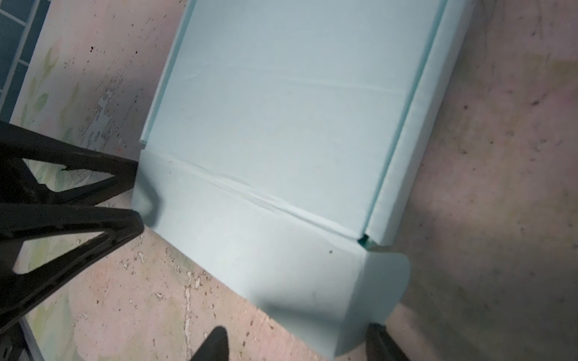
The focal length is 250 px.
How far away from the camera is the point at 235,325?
0.150 meters

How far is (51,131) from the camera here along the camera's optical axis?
14.10 inches

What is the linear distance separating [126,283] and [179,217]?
12.8cm

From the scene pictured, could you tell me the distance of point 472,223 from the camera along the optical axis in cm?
10.4

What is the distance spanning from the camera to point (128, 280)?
0.211m

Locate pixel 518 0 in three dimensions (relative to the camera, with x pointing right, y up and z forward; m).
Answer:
(0.101, 0.074, 0.114)

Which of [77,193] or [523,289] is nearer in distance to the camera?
[523,289]

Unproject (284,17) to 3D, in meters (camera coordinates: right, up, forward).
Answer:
(-0.002, 0.072, 0.125)

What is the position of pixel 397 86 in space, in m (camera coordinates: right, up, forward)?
(0.038, 0.030, 0.089)

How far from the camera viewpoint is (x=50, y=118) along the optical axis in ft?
1.211

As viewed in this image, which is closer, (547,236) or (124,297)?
(547,236)

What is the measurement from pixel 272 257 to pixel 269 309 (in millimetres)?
19

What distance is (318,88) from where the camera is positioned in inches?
4.17

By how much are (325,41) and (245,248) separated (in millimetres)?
89

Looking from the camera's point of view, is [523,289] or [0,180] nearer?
[523,289]

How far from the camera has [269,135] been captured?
11.3 cm

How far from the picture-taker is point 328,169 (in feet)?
0.314

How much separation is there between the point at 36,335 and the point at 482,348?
0.405m

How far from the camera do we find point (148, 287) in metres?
0.196

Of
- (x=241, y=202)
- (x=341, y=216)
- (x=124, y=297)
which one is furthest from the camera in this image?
(x=124, y=297)

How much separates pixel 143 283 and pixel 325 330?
17.4 cm

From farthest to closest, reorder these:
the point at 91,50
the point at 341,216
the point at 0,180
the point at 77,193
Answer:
1. the point at 91,50
2. the point at 77,193
3. the point at 0,180
4. the point at 341,216

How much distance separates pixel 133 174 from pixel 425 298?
18.2 cm
